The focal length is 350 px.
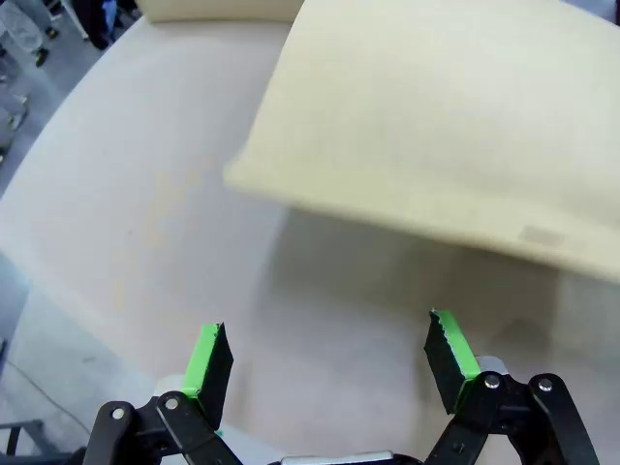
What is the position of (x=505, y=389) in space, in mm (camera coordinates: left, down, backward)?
(-58, 45, -87)

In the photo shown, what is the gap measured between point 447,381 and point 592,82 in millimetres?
153

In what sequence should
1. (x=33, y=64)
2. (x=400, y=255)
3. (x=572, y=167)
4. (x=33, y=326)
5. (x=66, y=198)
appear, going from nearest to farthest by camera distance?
1. (x=572, y=167)
2. (x=400, y=255)
3. (x=66, y=198)
4. (x=33, y=326)
5. (x=33, y=64)

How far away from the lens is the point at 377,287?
0.632ft

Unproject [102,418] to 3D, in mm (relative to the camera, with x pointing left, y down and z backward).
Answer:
(63, 54, -83)

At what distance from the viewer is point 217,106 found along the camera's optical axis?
26.5 cm

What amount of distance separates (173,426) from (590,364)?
0.714ft

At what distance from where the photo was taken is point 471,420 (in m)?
0.077

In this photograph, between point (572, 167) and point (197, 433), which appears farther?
point (572, 167)

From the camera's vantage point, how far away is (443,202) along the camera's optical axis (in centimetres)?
11.3

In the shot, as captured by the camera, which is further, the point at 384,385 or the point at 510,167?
the point at 384,385

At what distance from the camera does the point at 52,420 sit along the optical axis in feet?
3.551

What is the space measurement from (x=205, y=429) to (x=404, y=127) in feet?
0.406

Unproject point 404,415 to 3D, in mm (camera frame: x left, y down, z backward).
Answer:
(-49, 93, -164)

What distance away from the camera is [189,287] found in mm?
210

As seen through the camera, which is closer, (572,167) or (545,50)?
(572,167)

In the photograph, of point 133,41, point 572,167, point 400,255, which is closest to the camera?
point 572,167

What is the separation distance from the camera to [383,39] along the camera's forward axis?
0.480ft

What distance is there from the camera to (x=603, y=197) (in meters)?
0.097

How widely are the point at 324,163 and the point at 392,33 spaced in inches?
3.18

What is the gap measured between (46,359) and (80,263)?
1490mm

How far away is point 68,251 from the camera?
9.29 inches

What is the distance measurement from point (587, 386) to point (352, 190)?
0.184 metres
